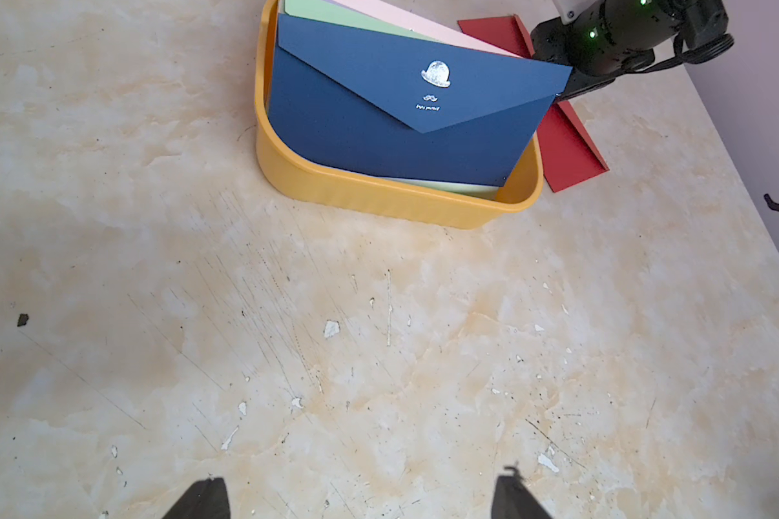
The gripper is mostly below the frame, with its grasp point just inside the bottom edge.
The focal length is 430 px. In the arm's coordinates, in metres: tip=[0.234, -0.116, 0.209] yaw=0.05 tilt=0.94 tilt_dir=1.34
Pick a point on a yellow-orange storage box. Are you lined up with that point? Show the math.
Yellow-orange storage box: at (397, 202)
Where the gripper would land if lowered vertically: (237, 481)
Offset right in the picture ≈ 0.099 m
Offset up in the picture ≈ 0.183 m
Picture right, in the arm's axes = (cos(yaw), sin(yaw)) = (cos(0.05), sin(0.05)) = (0.999, 0.050)
Picture up, in the arm's axes = (-sin(yaw), cos(yaw)) = (-0.050, 0.999)
Move = offset right · picture right + offset up · picture up = 0.099 · (0.999, 0.050) + 0.183 · (-0.050, 0.999) = (0.090, 0.188) m
Goal = tip + move = (0.234, -0.116) + (0.090, 0.188) = (0.324, 0.072) m
Distance to move = √(0.090² + 0.188²) = 0.208 m
Lined up (within 0.02 m)? 0.208 ≥ 0.02, so no
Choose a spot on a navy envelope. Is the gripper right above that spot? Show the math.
Navy envelope: at (397, 122)
Where the gripper would land if lowered vertically: (237, 481)
Offset right in the picture ≈ 0.083 m
Offset up in the picture ≈ 0.222 m
Picture right, in the arm's axes = (cos(yaw), sin(yaw)) = (cos(0.05), sin(0.05)) = (0.999, 0.050)
Picture up, in the arm's axes = (-sin(yaw), cos(yaw)) = (-0.050, 0.999)
Move = offset right · picture right + offset up · picture up = 0.083 · (0.999, 0.050) + 0.222 · (-0.050, 0.999) = (0.072, 0.226) m
Goal = tip + move = (0.234, -0.116) + (0.072, 0.226) = (0.306, 0.110) m
Distance to move = √(0.072² + 0.226²) = 0.237 m
Lined up (within 0.02 m)? 0.237 ≥ 0.02, so no
